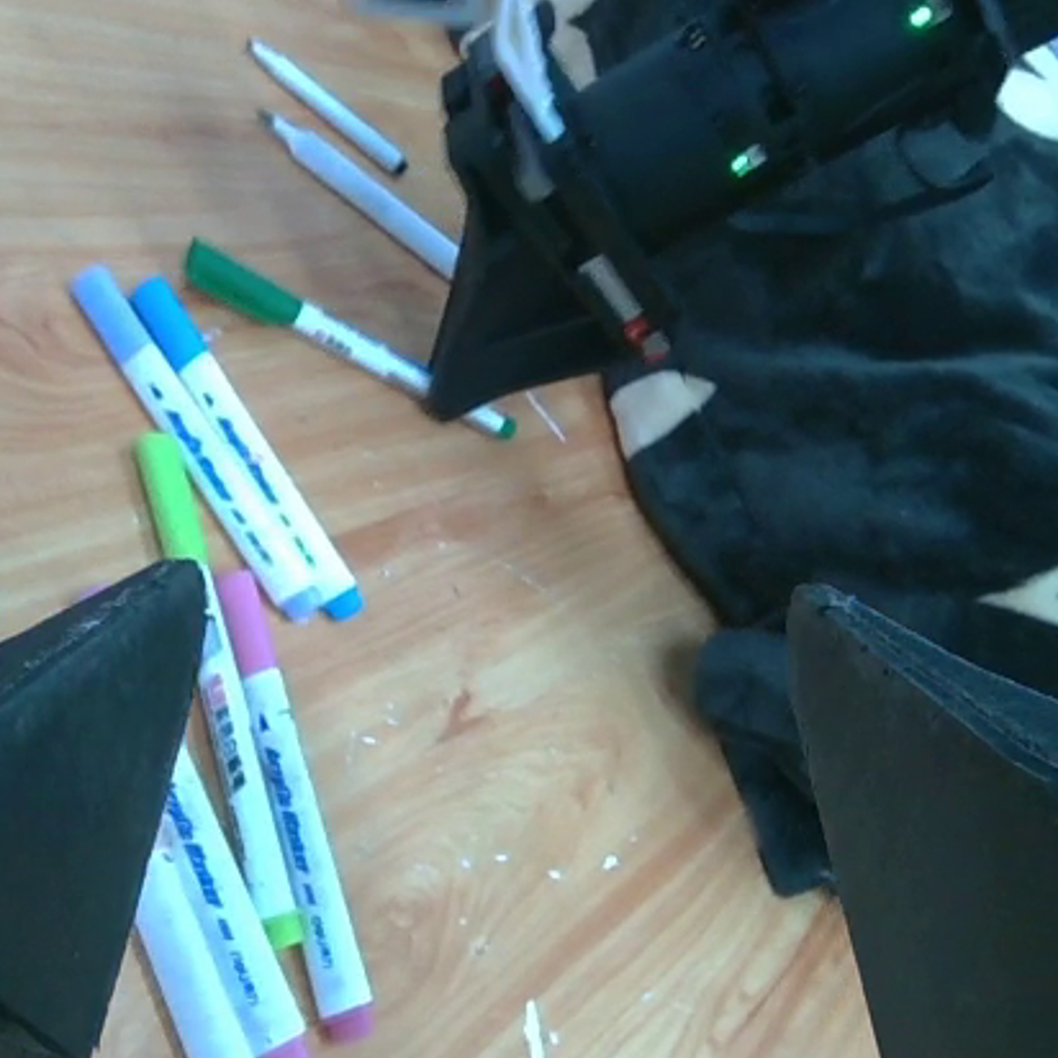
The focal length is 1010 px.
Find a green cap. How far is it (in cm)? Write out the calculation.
Location: (214, 270)
Opposite edges: (186, 258), (297, 318)
Span in pixels = sqrt((297 - 186)**2 + (318 - 258)**2) = 126 px
Actual span ~ 4.2 cm
Distance = focal length * actual span / span in pixels = 1010 * 4.2 / 126 = 33.7 cm
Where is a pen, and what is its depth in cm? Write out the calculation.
Location: (278, 65)
Opposite edges: (250, 42), (404, 170)
Span in pixels = sqrt((404 - 250)**2 + (170 - 42)**2) = 200 px
Actual span ~ 8.4 cm
Distance = focal length * actual span / span in pixels = 1010 * 8.4 / 200 = 42.4 cm
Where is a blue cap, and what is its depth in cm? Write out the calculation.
Location: (163, 314)
Opposite edges: (142, 282), (192, 360)
Span in pixels = sqrt((192 - 142)**2 + (360 - 282)**2) = 93 px
Actual span ~ 3.0 cm
Distance = focal length * actual span / span in pixels = 1010 * 3.0 / 93 = 32.6 cm
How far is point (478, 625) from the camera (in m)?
0.35
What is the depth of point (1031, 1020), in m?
0.08
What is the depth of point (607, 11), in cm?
49.8
